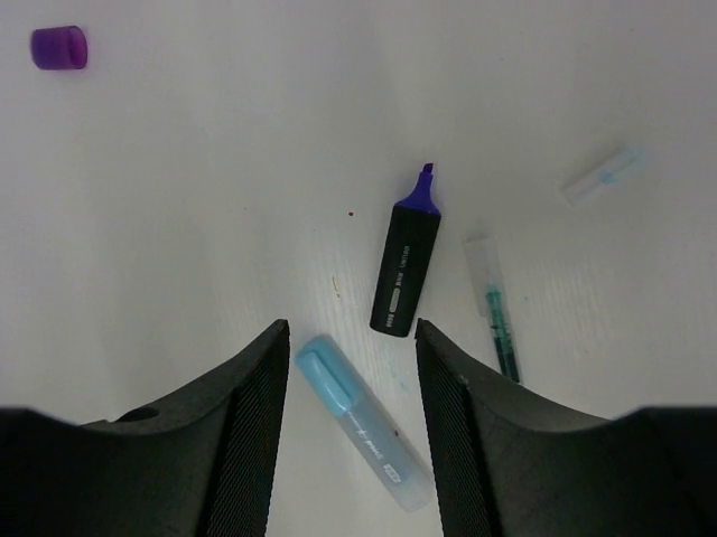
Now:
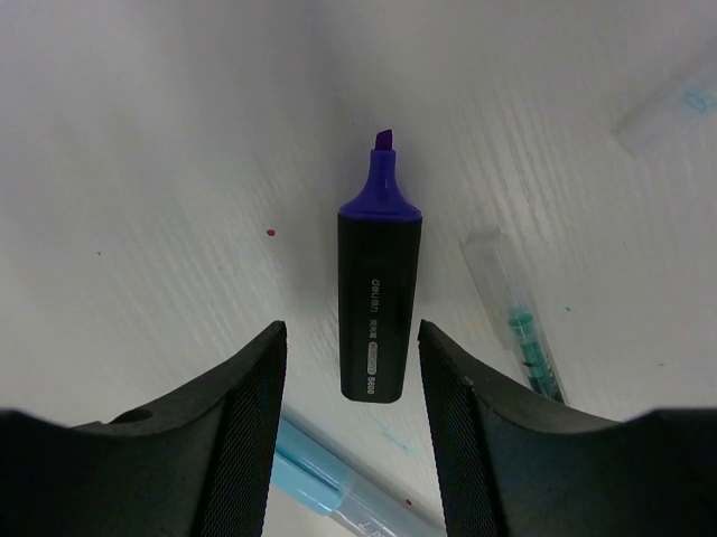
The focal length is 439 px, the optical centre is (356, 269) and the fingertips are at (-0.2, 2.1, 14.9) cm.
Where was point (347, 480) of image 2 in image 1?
[358, 395]
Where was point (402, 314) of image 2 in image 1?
[419, 274]
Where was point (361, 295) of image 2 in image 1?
[396, 258]
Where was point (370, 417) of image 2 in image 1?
[383, 351]
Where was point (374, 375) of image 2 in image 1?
[394, 313]
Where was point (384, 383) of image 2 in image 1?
[398, 320]
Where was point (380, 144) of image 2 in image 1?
[426, 169]
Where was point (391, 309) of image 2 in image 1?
[414, 267]
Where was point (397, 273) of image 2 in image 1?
[421, 246]
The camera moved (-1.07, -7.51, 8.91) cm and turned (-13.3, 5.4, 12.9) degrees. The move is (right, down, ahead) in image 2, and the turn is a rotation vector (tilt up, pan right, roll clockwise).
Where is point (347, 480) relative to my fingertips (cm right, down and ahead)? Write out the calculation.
Same point in image 1: (358, 395)
Lens distortion: small
Without the rotation = (358, 395) rotated by (13.3, -5.4, -12.9) degrees = (333, 292)
Parallax in y = 292 − 480 = -188 px
Pixels from centre = 292 − 269 = 23 px
Depth = (focal length × move down − pixels from centre × move ahead) ÷ parallax = (439 × (-7.51) − 23 × 8.91) ÷ (-188) = (-3296.89 − 204.93) ÷ (-188) = -3501.82 ÷ (-188) = 18.6 cm
Right of the camera = (x − centre x) × depth ÷ focal length = (347 − 356) × 18.6 ÷ 439 = -0.4 cm
Down from the camera = (y − centre y) × depth ÷ focal length = (480 − 269) × 18.6 ÷ 439 = 8.9 cm
From the fingertips = (right, down, depth) − fingertips = (-0.4, 8.9, 18.6) − (-0.2, 2.1, 14.9) = (-0.2, 6.8, 3.7) cm
Is that point where the fingertips would close? no
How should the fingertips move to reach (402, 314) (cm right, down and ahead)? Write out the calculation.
Same point in image 1: (419, 274)
Lens distortion: small
Without the rotation = (419, 274) rotated by (13.3, -5.4, -12.9) degrees = (366, 162)
Parallax in y = 162 − 314 = -152 px
Pixels from centre = 162 − 269 = -107 px
Depth = (focal length × move down − pixels from centre × move ahead) ÷ parallax = (439 × (-7.51) − (-107) × 8.91) ÷ (-152) = (-3296.89 − (-953.37)) ÷ (-152) = -2343.52 ÷ (-152) = 15.4 cm
Right of the camera = (x − centre x) × depth ÷ focal length = (402 − 356) × 15.4 ÷ 439 = 1.6 cm
Down from the camera = (y − centre y) × depth ÷ focal length = (314 − 269) × 15.4 ÷ 439 = 1.6 cm
From the fingertips = (right, down, depth) − fingertips = (1.6, 1.6, 15.4) − (-0.2, 2.1, 14.9) = (1.8, -0.5, 0.5) cm
Is that point where the fingertips would close? maybe
